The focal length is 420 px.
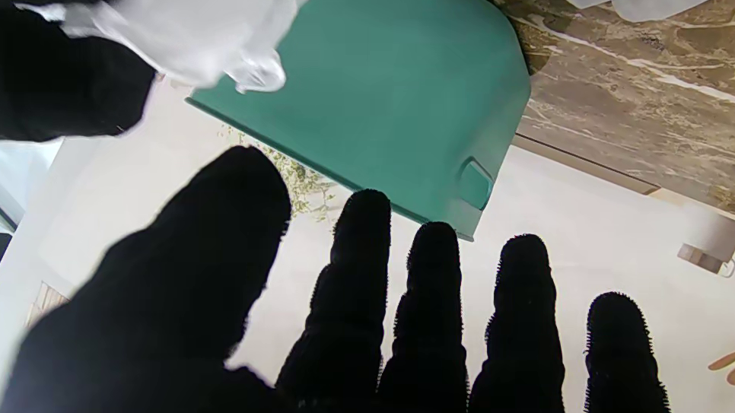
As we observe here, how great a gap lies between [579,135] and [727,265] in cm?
26.3

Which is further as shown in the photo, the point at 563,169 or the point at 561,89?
the point at 563,169

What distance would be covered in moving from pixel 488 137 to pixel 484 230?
13.55 inches

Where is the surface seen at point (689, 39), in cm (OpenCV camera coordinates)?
(16.8, -8.7, 20.1)

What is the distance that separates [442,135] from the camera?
0.25 meters

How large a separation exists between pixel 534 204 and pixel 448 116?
38.5cm

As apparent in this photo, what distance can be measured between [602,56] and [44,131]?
31.3 cm

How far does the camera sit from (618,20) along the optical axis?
0.709 ft

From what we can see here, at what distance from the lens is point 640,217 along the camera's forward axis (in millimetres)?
520

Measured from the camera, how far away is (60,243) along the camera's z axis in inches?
39.82

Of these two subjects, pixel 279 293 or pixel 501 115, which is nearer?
pixel 501 115

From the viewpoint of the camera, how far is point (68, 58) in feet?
0.62

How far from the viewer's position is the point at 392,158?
0.25 m

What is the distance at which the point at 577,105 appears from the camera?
1.161 ft

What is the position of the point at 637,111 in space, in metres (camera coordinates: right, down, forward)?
(0.209, -0.073, 0.304)

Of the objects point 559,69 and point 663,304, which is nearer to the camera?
point 559,69

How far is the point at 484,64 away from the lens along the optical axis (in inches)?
10.09

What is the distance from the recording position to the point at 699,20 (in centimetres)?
18.5

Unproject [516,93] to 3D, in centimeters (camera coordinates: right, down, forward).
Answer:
(11.4, -8.6, 31.0)

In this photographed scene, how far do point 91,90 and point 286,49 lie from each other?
0.455 ft

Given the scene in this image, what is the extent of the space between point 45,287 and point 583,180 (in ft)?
3.75

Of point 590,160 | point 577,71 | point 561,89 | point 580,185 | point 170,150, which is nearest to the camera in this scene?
point 577,71

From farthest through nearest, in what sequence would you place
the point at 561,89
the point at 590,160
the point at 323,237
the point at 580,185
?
the point at 323,237
the point at 580,185
the point at 590,160
the point at 561,89
